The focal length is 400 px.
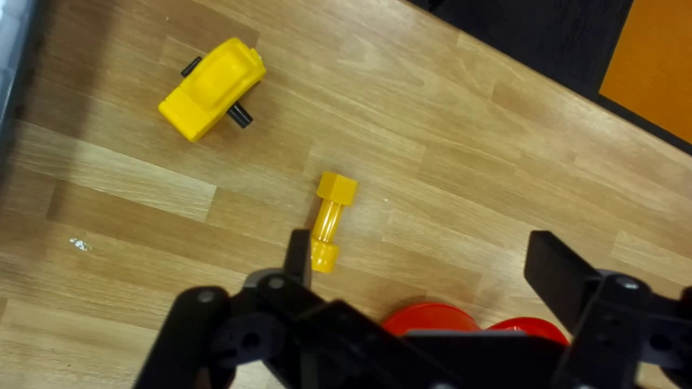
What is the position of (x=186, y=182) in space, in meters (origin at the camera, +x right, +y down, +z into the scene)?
(-0.108, -0.009, 0.270)

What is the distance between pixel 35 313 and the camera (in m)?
0.257

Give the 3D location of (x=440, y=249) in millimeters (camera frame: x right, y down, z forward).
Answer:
(77, 43, 324)

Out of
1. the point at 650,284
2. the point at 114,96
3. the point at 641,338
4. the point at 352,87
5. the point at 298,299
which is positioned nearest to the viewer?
the point at 641,338

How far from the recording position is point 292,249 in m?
0.138

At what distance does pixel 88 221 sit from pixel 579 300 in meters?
0.276

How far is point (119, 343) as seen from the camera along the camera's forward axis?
27.1 cm

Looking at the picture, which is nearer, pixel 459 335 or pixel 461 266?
pixel 459 335

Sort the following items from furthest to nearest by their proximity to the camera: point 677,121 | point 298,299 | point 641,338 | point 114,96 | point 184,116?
point 677,121
point 114,96
point 184,116
point 298,299
point 641,338

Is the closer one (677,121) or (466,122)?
(466,122)

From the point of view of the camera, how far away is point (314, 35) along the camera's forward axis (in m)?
0.281

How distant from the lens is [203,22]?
0.858ft

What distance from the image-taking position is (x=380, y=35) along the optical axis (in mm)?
293

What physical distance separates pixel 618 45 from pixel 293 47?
1.394 meters

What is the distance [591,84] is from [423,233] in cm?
127.7

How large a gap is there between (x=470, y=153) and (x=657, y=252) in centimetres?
22.9

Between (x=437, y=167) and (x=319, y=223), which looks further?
(x=437, y=167)

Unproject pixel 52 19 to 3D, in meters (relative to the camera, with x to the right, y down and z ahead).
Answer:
(-0.177, -0.107, 0.240)

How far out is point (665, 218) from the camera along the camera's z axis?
0.382 m

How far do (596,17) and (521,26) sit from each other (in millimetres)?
271

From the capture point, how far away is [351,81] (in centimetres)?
29.1

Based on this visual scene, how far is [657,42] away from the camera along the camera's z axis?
128.8 cm

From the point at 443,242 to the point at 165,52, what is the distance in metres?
0.246
